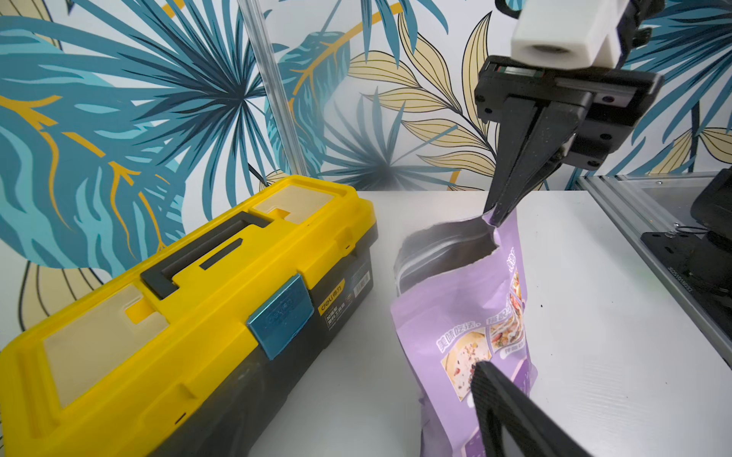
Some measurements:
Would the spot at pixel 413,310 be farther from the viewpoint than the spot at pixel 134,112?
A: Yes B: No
B
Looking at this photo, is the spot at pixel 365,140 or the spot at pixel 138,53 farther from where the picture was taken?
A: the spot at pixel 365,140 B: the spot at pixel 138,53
A
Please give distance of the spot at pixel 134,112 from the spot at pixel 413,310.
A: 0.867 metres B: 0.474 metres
B
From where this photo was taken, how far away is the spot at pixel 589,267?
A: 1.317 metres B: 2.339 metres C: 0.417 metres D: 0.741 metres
C
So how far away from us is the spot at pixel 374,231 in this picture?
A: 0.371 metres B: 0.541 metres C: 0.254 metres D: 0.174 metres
A
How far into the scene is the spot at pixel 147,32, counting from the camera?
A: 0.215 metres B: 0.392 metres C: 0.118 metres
B
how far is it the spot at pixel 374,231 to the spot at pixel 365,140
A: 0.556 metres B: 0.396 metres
B
